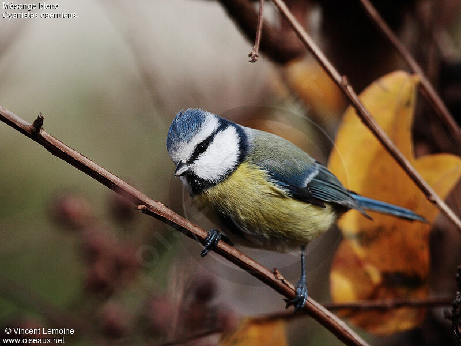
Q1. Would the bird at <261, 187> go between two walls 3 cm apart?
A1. No

